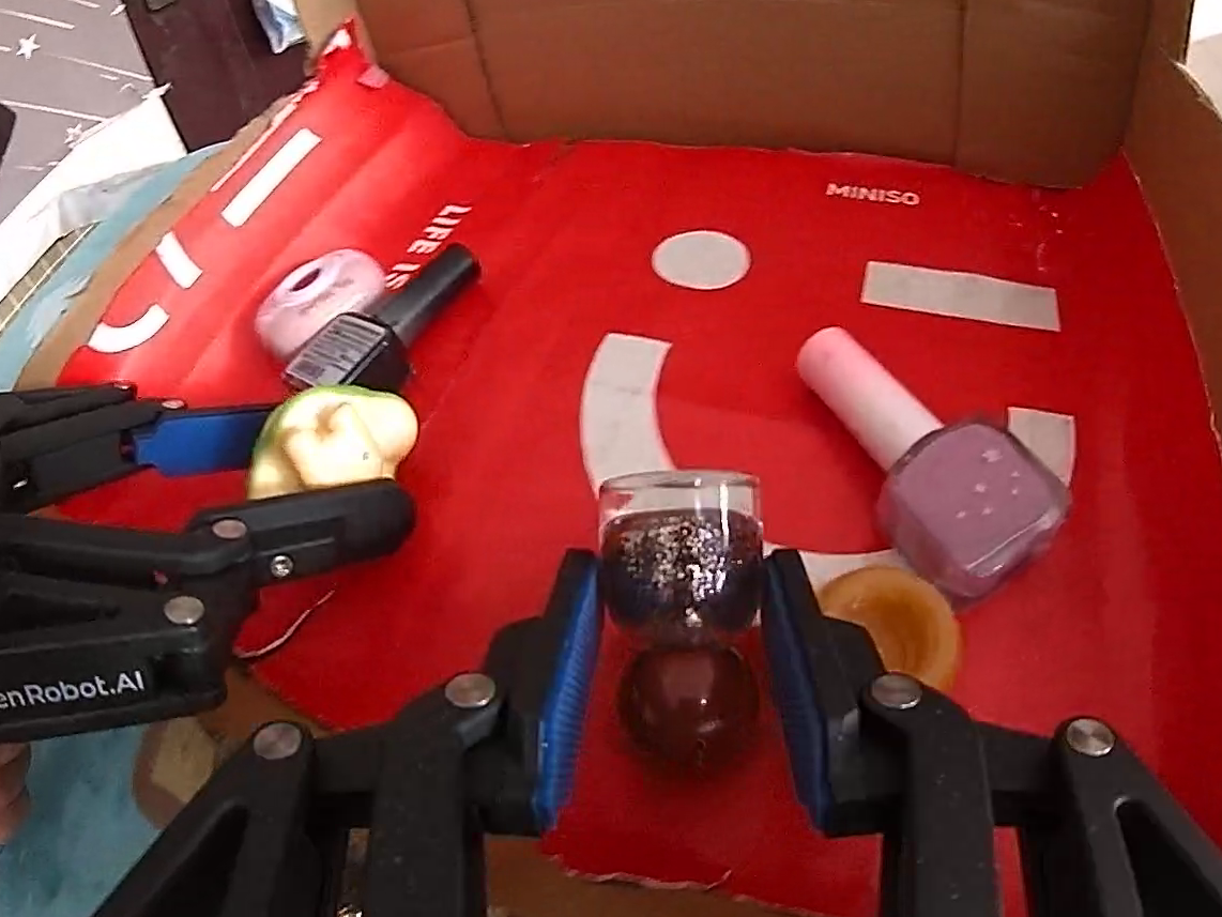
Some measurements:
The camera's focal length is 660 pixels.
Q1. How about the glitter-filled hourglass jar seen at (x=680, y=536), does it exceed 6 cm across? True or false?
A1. False

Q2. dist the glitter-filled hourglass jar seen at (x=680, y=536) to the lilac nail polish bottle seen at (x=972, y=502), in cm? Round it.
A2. 6 cm

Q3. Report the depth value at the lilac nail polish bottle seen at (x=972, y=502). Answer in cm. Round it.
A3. 13 cm

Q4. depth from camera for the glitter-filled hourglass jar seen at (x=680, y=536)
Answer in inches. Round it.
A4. 4 in

